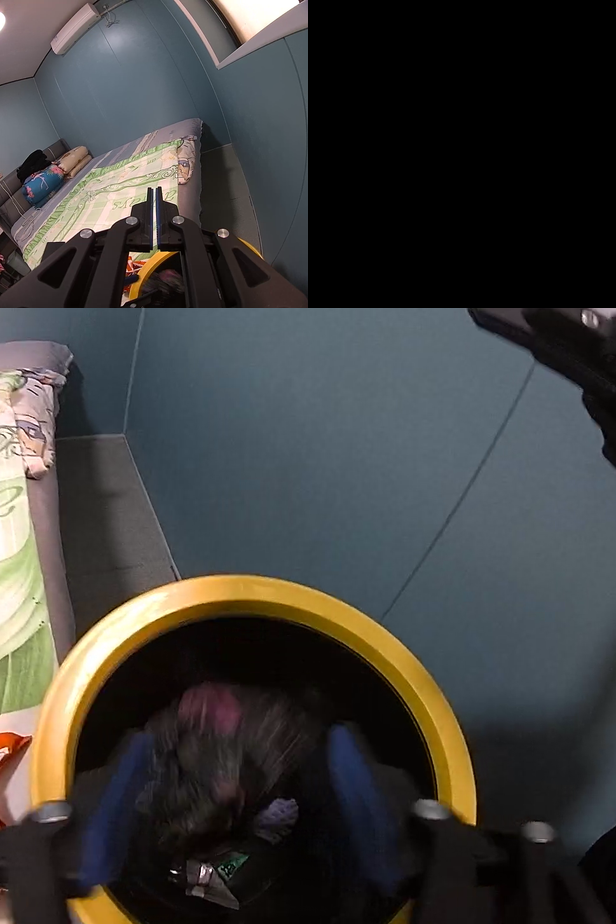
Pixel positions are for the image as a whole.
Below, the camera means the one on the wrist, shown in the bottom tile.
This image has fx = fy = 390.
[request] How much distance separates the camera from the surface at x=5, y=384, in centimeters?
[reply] Somewhere near 46.4 cm.
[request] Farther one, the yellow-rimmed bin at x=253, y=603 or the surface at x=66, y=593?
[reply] The surface at x=66, y=593.
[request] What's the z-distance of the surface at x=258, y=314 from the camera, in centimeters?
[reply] Somewhere near 52.4 cm.
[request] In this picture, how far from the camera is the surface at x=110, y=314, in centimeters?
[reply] 100.9 cm or so.
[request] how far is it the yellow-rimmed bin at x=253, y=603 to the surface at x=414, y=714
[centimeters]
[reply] The distance is about 14.4 cm.
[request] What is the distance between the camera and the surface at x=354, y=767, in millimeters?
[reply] Roughly 95 mm from the viewpoint.
